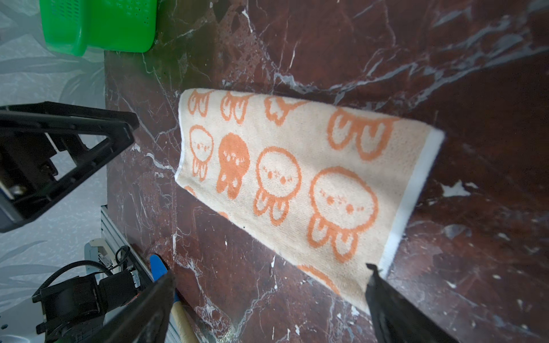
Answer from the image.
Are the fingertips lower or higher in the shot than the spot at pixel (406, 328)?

Higher.

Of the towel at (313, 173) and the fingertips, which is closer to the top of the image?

The towel at (313, 173).

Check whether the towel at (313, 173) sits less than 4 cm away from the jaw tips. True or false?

False.

